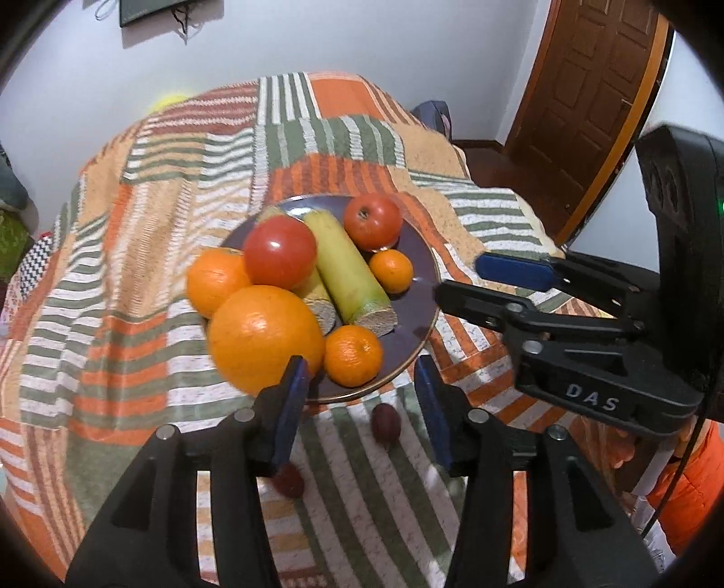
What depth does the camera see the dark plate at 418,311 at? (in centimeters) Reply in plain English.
Relative to the camera, the dark plate at 418,311 sits at a depth of 20 centimetres.

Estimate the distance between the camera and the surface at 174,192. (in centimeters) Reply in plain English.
Along the camera's viewing axis, the surface at 174,192 is 26 centimetres out.

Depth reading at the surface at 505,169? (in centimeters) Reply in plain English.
From the lens, the surface at 505,169 is about 166 centimetres away.

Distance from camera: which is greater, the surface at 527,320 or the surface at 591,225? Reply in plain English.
Between the surface at 527,320 and the surface at 591,225, the one lying at greater depth is the surface at 591,225.

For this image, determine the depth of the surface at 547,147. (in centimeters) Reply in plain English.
The camera's distance to the surface at 547,147 comes out to 141 centimetres.

